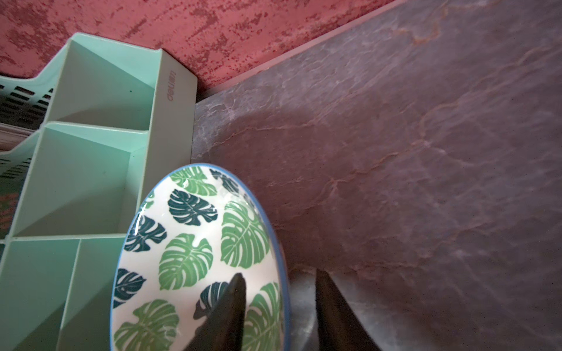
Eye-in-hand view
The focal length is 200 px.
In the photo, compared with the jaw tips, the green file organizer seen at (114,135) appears higher.
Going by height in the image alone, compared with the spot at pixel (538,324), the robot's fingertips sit higher.
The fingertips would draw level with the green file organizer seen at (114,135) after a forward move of 0.10 m.
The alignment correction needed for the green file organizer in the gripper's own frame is 0.14 m left and 0.04 m up.
